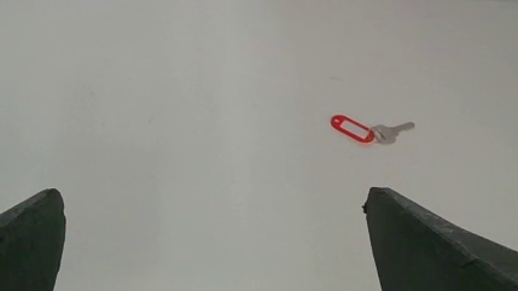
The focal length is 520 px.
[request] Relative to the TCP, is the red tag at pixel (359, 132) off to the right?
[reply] yep
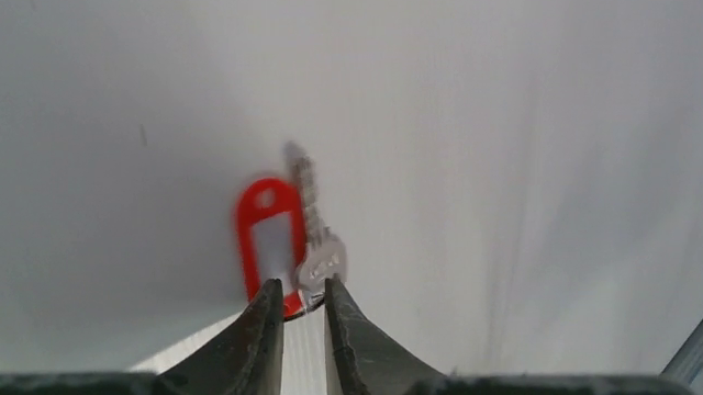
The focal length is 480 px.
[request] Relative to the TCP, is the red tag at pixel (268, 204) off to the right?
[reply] nope
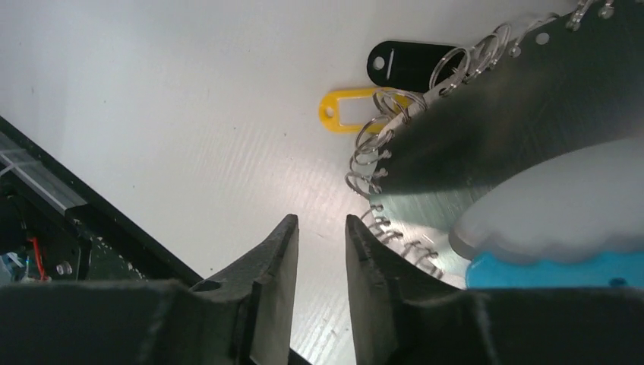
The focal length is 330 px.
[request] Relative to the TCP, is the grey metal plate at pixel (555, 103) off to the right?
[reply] yep
